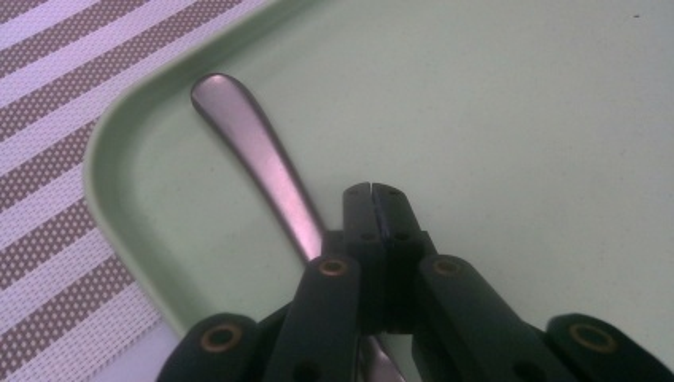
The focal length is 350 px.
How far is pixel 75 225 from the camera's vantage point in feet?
0.37

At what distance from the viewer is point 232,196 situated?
0.378 feet

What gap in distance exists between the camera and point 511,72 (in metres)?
0.14

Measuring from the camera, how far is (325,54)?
13.2cm

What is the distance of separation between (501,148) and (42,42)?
0.18 m

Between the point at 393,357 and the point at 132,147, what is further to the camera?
the point at 132,147

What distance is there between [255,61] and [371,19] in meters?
0.05

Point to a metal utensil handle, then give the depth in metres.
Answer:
(255, 150), 0.118 metres

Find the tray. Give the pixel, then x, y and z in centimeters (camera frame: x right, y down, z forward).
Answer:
[493, 120], at (5.9, -2.7, 13.1)

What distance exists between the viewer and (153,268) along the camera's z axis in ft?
0.33

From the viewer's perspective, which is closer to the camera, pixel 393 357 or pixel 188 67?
pixel 393 357

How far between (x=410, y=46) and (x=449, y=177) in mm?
55

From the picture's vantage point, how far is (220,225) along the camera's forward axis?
0.11m

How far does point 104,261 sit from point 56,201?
2.7 centimetres

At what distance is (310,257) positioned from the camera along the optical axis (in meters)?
0.11

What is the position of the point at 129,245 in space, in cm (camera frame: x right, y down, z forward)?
(-6.0, 1.6, 9.9)

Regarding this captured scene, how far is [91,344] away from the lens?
102 mm

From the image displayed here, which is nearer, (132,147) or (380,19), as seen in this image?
(132,147)

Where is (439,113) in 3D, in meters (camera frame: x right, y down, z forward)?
(0.038, -0.029, 0.130)
